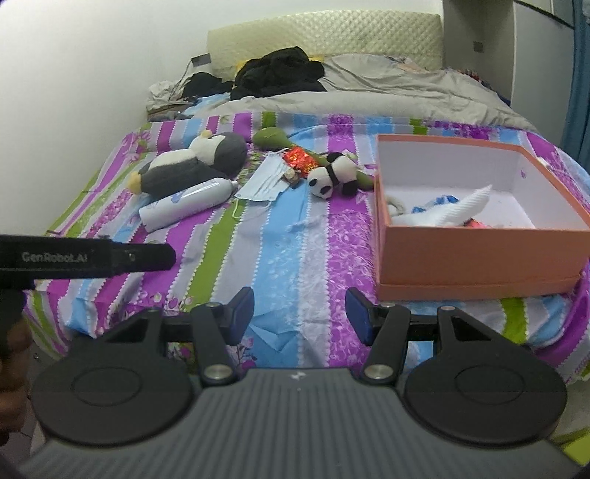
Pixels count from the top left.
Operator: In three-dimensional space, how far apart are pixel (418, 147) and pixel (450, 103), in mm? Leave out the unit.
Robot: 561
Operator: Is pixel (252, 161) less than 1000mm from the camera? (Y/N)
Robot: Y
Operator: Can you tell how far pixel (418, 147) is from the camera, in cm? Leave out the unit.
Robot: 50.0
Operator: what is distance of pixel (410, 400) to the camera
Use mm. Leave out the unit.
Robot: 45
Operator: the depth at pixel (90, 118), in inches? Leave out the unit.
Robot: 44.1
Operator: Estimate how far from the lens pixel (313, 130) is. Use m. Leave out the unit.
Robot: 0.783
